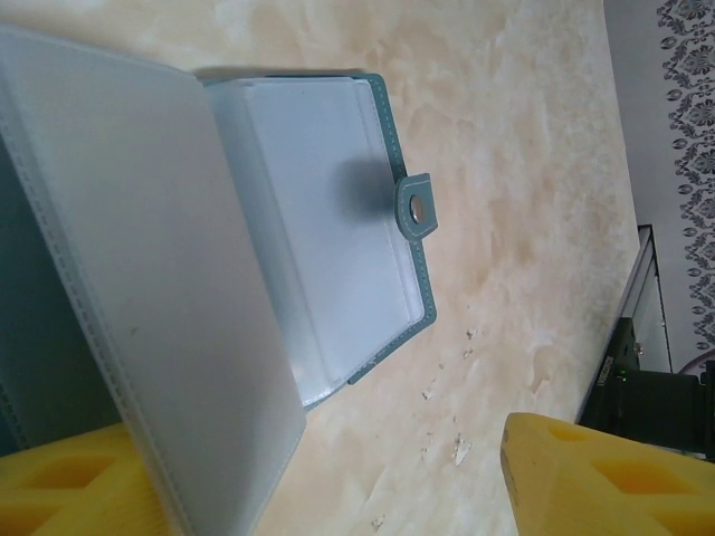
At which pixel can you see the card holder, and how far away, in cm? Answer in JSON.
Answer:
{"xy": [335, 225], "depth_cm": 14.5}

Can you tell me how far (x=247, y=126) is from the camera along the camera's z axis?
4.74 inches

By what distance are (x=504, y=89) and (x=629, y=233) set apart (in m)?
0.336

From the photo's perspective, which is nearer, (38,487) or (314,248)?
(38,487)

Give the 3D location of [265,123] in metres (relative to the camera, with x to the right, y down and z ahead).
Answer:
(-0.024, -0.042, 0.125)

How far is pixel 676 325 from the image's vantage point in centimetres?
63.6

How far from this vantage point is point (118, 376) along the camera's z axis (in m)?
0.063

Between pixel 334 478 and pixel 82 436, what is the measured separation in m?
0.097

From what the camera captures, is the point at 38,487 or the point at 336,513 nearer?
the point at 38,487

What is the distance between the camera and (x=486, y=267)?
241mm

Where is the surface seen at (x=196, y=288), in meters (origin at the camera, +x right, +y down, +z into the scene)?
(-0.029, 0.003, 0.083)

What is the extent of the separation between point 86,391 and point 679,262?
71.7 centimetres

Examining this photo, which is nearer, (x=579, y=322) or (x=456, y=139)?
(x=456, y=139)

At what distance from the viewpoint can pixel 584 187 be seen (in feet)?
1.255

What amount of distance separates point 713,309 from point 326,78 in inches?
27.21

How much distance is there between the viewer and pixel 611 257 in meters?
0.440

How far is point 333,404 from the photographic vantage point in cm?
15.3

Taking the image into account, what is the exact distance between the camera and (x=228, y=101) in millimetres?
118
